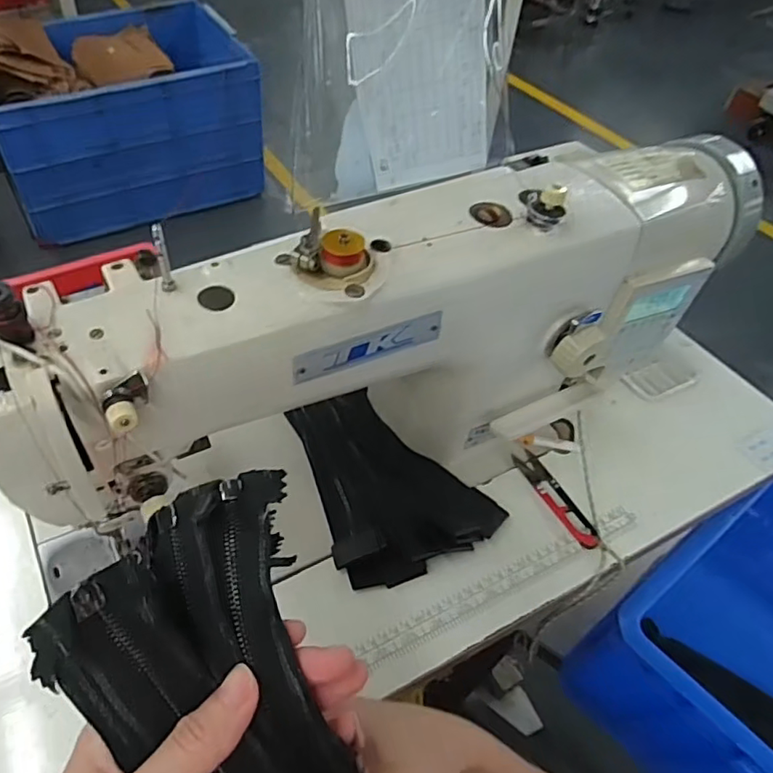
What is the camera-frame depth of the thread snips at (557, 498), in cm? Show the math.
Edges: (521, 455), (596, 548)
Real size across the line of sight: about 10.4 cm
Size in the image = sqrt((596 - 521)^2 + (548 - 455)^2) = 119 px
Focal length: about 580 px
Depth = focal length * real size / size in the image = 580 * 10.4 / 119 = 50.7 cm
